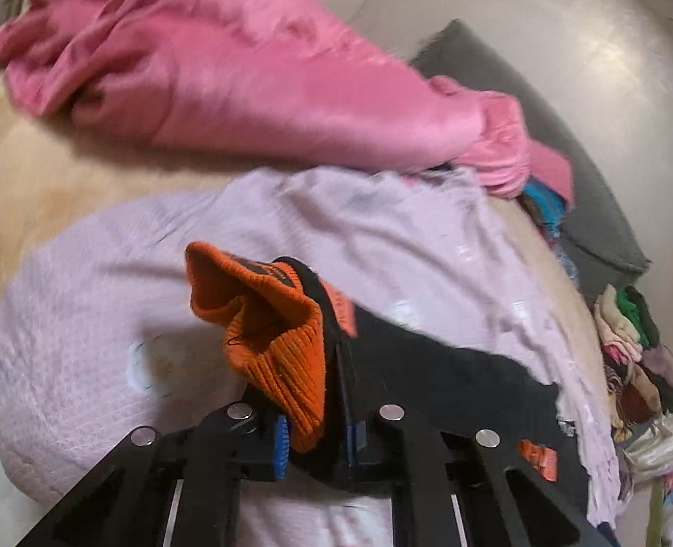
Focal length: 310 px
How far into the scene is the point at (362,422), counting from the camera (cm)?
7.4 centimeters
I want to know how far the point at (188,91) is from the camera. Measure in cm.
17.6 centimeters
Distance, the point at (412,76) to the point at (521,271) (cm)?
49.4 centimeters
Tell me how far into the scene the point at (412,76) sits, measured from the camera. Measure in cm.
56.5 centimeters
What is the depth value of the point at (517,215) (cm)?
123.7 centimeters
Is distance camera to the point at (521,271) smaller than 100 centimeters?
Yes
